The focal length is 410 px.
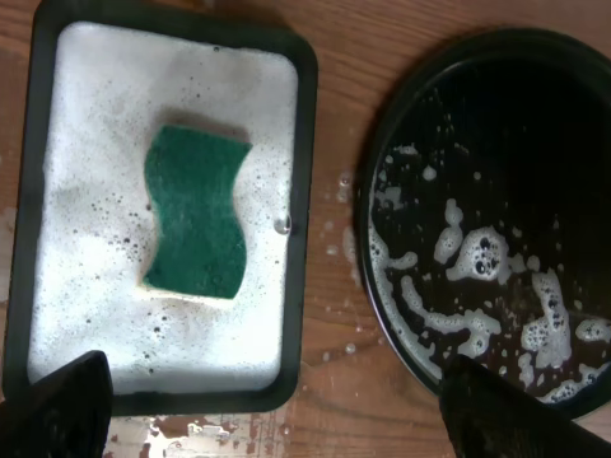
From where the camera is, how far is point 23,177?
10.09 inches

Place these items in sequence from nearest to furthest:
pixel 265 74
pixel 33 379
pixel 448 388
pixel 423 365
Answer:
pixel 448 388 < pixel 33 379 < pixel 265 74 < pixel 423 365

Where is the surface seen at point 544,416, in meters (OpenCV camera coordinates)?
(0.038, 0.030, 0.068)

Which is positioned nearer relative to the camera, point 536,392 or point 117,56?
point 117,56

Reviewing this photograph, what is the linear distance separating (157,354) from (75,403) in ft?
0.741

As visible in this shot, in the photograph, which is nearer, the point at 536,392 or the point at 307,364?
the point at 307,364

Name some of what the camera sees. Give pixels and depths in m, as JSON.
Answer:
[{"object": "round tray", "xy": [528, 140], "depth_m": 0.404}, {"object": "green wavy-edged sponge", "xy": [197, 210], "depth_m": 0.281}]

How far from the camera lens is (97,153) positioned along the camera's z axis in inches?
11.01

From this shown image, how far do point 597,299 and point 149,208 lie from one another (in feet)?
1.409

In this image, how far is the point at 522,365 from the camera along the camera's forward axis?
15.47 inches

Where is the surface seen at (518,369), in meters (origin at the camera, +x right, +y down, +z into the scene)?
(0.195, 0.129, 0.391)

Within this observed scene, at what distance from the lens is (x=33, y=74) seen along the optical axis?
0.256 meters

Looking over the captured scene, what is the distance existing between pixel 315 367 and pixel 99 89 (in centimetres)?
26.7

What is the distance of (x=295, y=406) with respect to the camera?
33.3cm

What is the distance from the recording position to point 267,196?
318 mm

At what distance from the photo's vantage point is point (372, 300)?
342 mm

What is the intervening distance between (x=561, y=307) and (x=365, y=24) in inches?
12.62

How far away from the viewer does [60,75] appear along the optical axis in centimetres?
27.1
